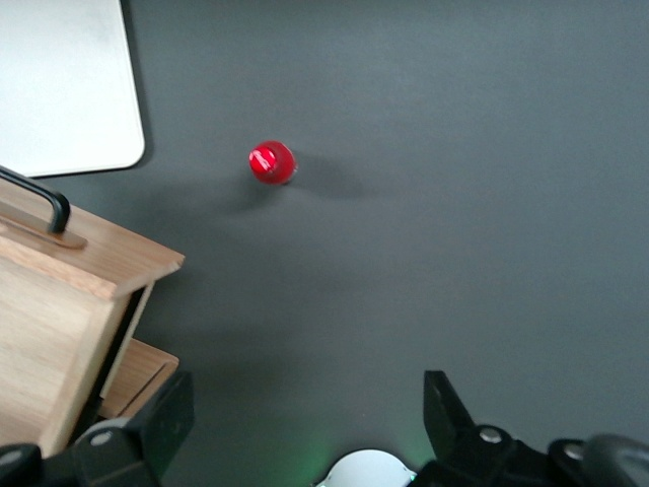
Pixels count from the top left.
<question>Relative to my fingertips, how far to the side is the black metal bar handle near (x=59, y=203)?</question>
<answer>left 20.3 centimeters</answer>
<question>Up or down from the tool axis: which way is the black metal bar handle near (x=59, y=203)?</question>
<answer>up</answer>
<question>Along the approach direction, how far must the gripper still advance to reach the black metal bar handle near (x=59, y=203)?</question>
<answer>15.7 centimeters</answer>
